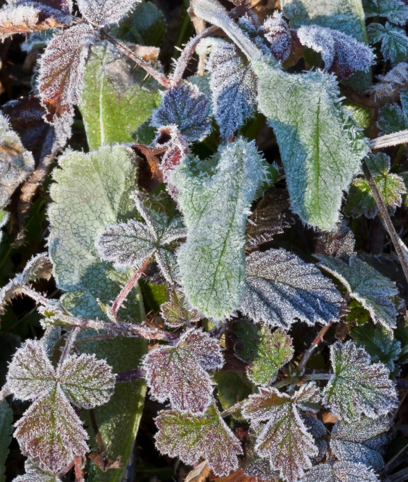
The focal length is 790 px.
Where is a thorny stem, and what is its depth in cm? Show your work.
Pixel: (138, 60)
Edge pixels: (100, 30), (171, 86)
Span in pixels = √((171 − 100)² + (86 − 30)²) = 90 px
Real span ≈ 4.2 cm
Depth = focal length × real span / span in pixels = 790 × 4.2 / 90 = 36.9 cm
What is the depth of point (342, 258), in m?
0.367
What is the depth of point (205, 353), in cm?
32.1
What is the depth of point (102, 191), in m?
0.361
